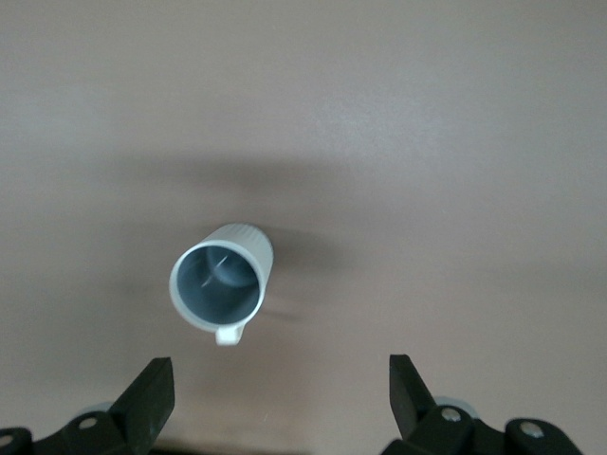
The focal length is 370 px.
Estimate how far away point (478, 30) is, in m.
0.354
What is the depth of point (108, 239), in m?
0.415
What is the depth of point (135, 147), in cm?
39.1
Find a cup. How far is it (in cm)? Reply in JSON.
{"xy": [218, 282], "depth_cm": 40.9}
